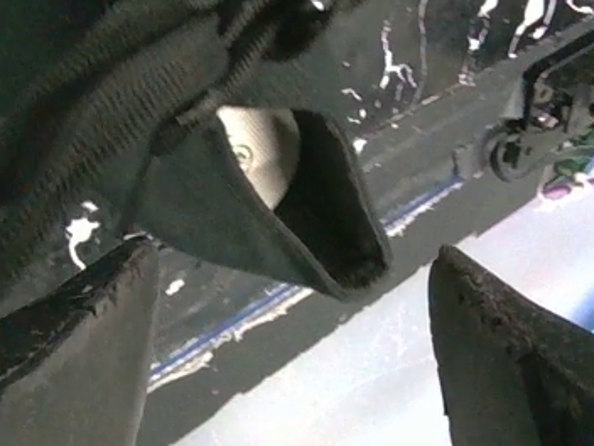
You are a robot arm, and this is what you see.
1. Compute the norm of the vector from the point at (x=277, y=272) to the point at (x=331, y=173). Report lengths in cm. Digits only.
3.6
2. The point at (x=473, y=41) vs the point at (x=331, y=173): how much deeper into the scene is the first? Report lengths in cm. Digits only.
12.4
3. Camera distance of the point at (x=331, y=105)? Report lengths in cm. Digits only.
18.2
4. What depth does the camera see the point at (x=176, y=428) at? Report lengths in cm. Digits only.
34.0
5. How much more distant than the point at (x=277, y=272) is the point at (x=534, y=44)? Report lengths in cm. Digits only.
15.2
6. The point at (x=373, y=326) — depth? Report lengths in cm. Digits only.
42.6
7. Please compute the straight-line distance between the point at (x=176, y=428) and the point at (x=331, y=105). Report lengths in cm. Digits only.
21.0
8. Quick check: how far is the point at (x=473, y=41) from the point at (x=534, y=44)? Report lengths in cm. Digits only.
6.1
